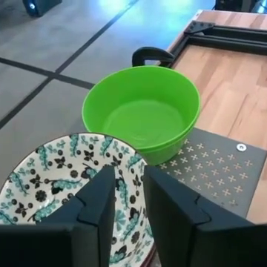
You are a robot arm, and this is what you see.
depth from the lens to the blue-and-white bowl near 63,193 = 0.21 m
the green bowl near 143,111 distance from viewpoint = 0.30 m
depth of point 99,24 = 2.76 m
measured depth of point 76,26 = 2.81 m
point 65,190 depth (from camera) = 0.21 m
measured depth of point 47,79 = 2.17 m
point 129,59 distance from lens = 2.21 m
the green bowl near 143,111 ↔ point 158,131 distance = 0.04 m
